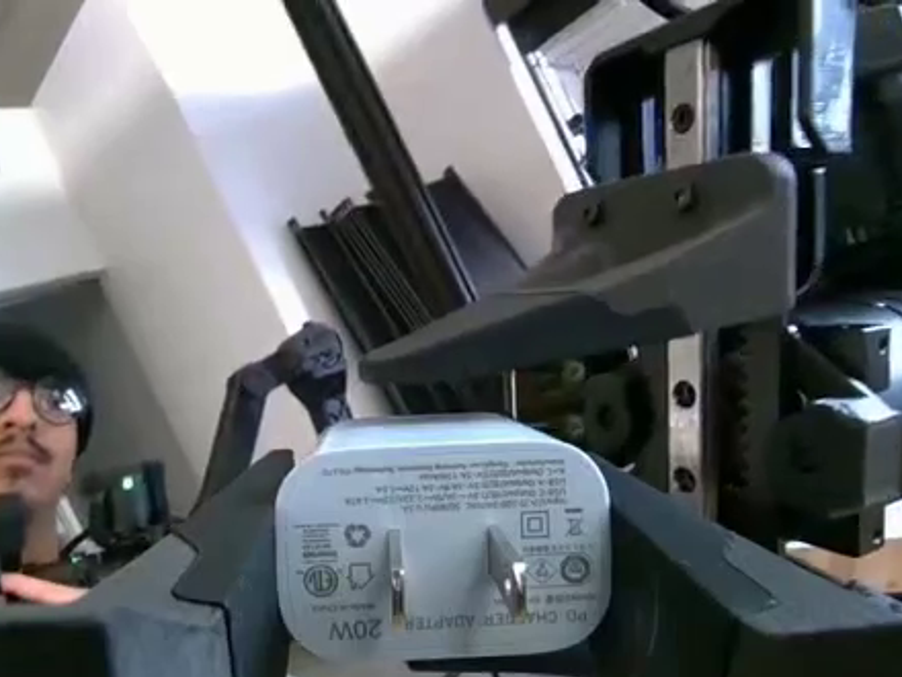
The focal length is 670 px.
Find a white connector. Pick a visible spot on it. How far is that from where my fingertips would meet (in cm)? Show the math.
Where the fingertips would meet: pixel (449, 485), depth ≈ 10.9 cm
White connector: pixel (445, 554), depth ≈ 8.5 cm
Ahead = object depth − fingertip depth = 8.5 − 10.9 = -2.4 cm
Right of the fingertips ≈ -0.3 cm
Down from the fingertips ≈ 0.5 cm
Total distance = √(ahead² + right² + down²) = √((-2.4)² + (-0.3)² + 0.5²) = 2.5 cm
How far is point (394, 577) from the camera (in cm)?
8.2
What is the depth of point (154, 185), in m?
2.777
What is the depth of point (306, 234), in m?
2.723
